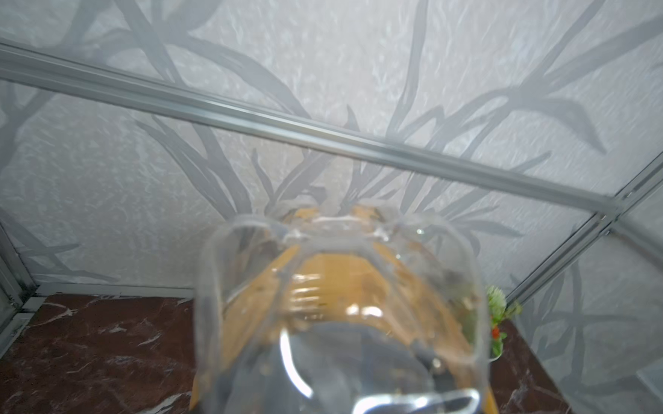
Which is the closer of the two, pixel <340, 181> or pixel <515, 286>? pixel <340, 181>
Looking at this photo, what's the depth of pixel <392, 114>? approx. 40.4 centimetres
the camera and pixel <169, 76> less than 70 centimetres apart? yes
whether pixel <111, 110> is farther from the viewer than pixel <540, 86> no
